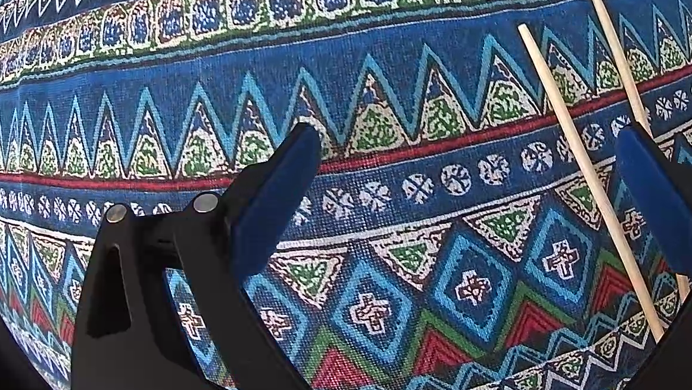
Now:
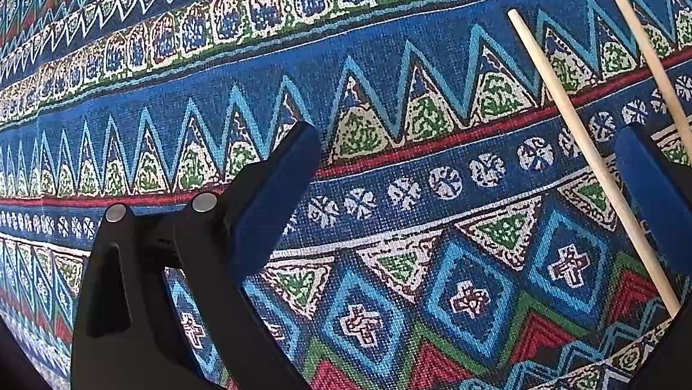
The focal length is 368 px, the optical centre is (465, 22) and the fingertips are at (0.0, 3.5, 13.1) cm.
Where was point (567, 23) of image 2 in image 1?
[569, 41]
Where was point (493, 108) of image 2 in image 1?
[502, 113]
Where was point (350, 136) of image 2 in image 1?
[367, 131]
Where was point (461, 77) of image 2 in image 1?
[474, 82]
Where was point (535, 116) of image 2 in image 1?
[537, 123]
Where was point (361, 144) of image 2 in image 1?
[378, 139]
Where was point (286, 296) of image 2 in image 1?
[295, 286]
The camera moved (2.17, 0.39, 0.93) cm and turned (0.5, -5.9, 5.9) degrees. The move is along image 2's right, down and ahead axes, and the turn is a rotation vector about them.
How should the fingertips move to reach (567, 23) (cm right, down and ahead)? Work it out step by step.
In image 1: (569, 41)
Lens distortion: small
With the camera's turn undone = (569, 41) rotated by (-0.5, 5.9, -5.9) degrees = (613, 32)
Parallax in x = 613 - 567 = 46 px
Pixels from centre = 613 - 465 = 148 px
Depth = (focal length × move right - pixels from centre × move ahead) / parallax = (368 × 2.17 - 148 × 0.93) / 46 = (798.56 - 137.64) / 46 = 660.92 / 46 = 14.4 cm
Right of the camera = (x - centre x) × depth / focal length = (567 - 465) × 14.4 / 368 = 4.0 cm
Down from the camera = (y - centre y) × depth / focal length = (23 - 22) × 14.4 / 368 = 0.0 cm
From the fingertips = (right, down, depth) - fingertips = (4.0, 0.0, 14.4) - (0.0, 3.5, 13.1) = (4.0, -3.5, 1.3) cm
If I closed now, would that point be between the fingertips? no
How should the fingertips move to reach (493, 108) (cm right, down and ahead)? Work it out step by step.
In image 1: (502, 113)
Lens distortion: small
With the camera's turn undone = (502, 113) rotated by (-0.5, 5.9, -5.9) degrees = (550, 112)
Parallax in x = 550 - 493 = 57 px
Pixels from centre = 550 - 465 = 85 px
Depth = (focal length × move right - pixels from centre × move ahead) / parallax = (368 × 2.17 - 85 × 0.93) / 57 = (798.56 - 79.05) / 57 = 719.51 / 57 = 12.6 cm
Right of the camera = (x - centre x) × depth / focal length = (493 - 465) × 12.6 / 368 = 1.0 cm
Down from the camera = (y - centre y) × depth / focal length = (108 - 22) × 12.6 / 368 = 2.9 cm
From the fingertips = (right, down, depth) - fingertips = (1.0, 2.9, 12.6) - (0.0, 3.5, 13.1) = (1.0, -0.6, -0.5) cm
If I closed now, would that point be between the fingertips? yes
